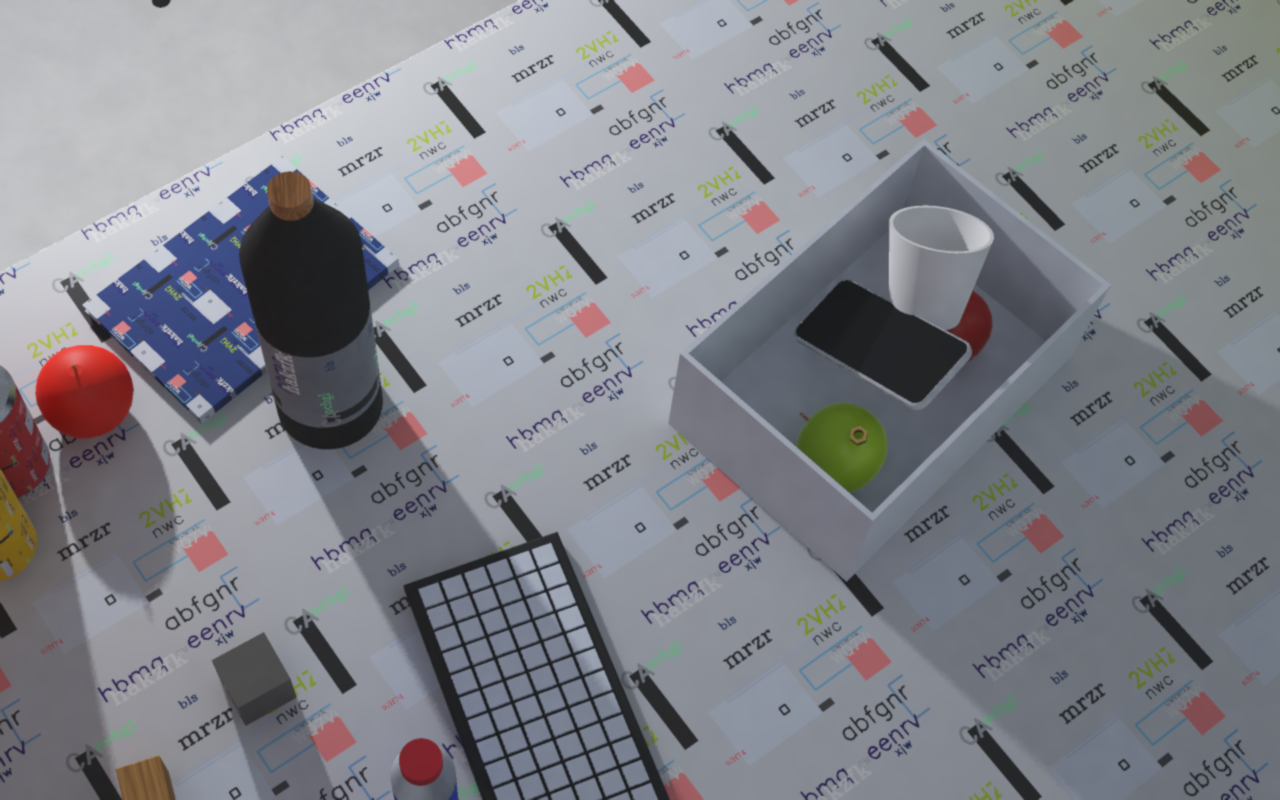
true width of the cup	0.07m
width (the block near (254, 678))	0.04m
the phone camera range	1.44m
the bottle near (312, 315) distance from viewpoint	1.28m
